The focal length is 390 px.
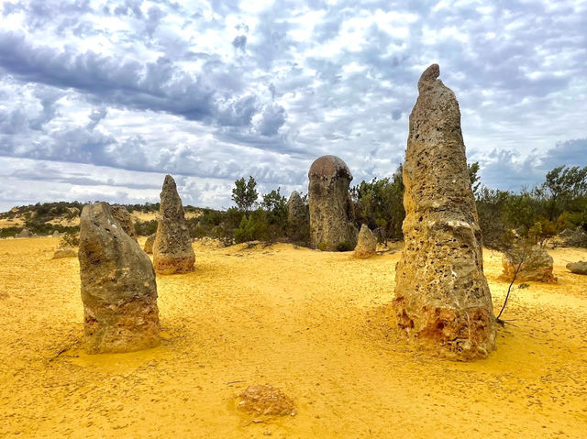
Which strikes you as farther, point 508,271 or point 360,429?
point 508,271

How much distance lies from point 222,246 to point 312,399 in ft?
54.2

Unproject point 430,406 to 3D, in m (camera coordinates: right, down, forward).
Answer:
(1.54, 2.10, 4.34)

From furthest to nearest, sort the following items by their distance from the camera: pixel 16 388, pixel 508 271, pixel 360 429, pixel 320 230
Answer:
pixel 320 230 → pixel 508 271 → pixel 16 388 → pixel 360 429

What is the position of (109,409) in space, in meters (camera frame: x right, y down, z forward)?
(-1.99, 2.05, 4.18)

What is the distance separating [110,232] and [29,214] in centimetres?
3678

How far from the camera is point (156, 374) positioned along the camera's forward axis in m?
5.00

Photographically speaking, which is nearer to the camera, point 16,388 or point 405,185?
point 16,388

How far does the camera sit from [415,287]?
244 inches

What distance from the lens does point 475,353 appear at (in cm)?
553

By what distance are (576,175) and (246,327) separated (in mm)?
25007

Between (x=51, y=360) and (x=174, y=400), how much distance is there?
2342mm

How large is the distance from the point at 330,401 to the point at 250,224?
1530 cm

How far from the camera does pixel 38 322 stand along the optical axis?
6.94m

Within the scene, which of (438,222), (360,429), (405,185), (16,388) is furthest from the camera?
(405,185)

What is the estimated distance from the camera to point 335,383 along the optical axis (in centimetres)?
488

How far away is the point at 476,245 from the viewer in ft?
19.8

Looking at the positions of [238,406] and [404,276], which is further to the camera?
[404,276]

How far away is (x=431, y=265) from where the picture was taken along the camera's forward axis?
6.05 metres

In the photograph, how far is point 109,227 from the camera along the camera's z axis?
6109 millimetres

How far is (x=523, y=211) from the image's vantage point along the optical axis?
18.5 metres

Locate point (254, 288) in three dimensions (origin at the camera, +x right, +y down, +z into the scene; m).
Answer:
(-1.04, 1.83, 10.30)

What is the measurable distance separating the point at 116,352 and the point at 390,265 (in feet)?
30.2
